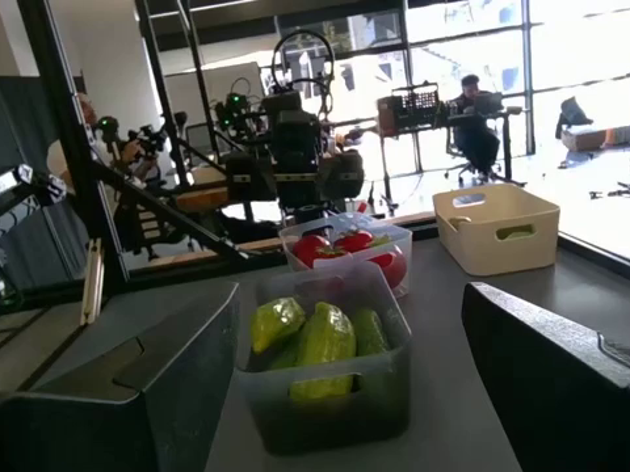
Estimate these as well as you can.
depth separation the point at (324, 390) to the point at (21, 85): 252.6 centimeters
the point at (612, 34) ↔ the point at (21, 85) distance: 462.6 centimeters
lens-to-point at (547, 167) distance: 383.9 centimeters
